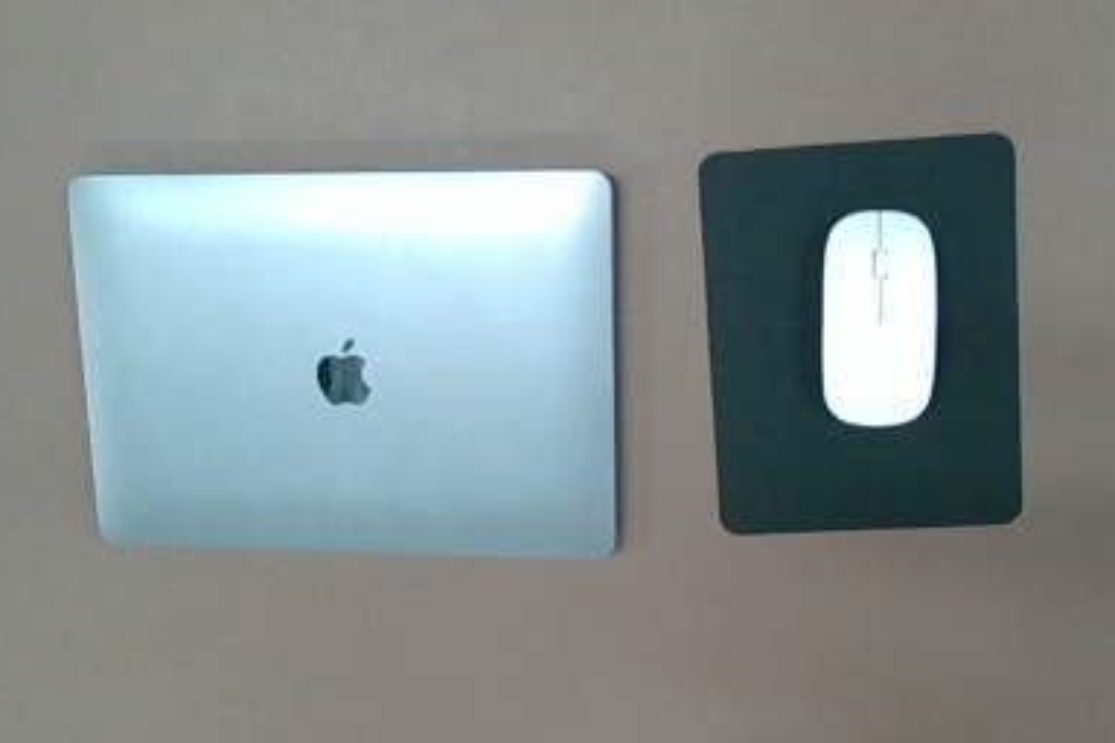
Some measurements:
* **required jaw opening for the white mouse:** 5.9 centimetres.
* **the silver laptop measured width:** 21.0 centimetres.
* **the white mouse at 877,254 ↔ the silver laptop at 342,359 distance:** 29.7 centimetres.
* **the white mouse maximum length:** 11.3 centimetres.
